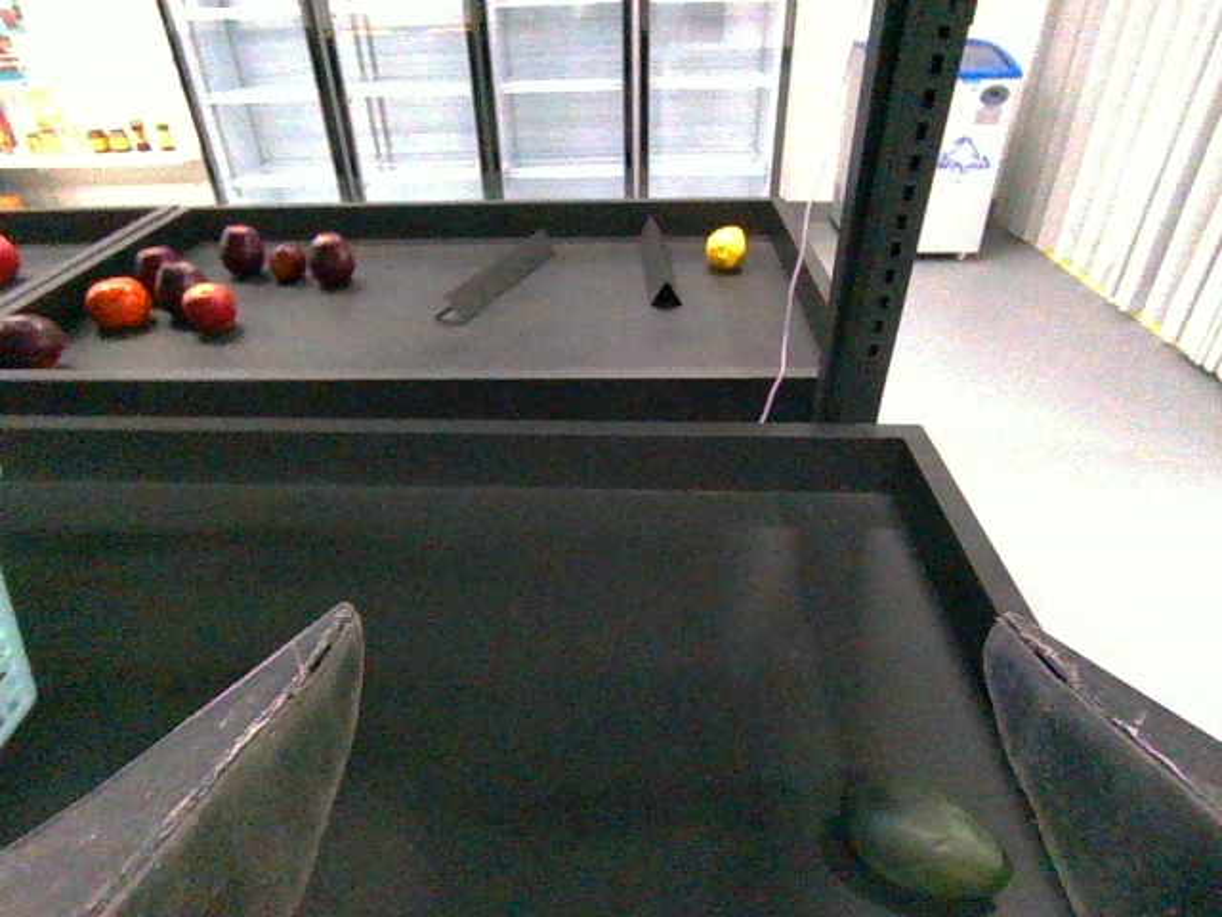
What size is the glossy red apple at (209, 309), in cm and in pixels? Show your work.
Actual size ≈ 8.0 cm
Endpoints: (209, 283), (209, 335)
Size in pixels = 335 - 283 = 52 px
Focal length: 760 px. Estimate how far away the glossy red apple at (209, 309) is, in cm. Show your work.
Depth = focal length * actual size / size in pixels = 760 * 8.0 / 52 = 116.9 cm
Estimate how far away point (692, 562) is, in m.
0.719
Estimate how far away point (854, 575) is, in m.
0.700
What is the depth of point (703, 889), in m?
0.458
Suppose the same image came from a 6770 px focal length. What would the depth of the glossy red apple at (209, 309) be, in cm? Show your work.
Depth = focal length * actual size / size in pixels = 6770 * 8.0 / 52 = 1041.5 cm
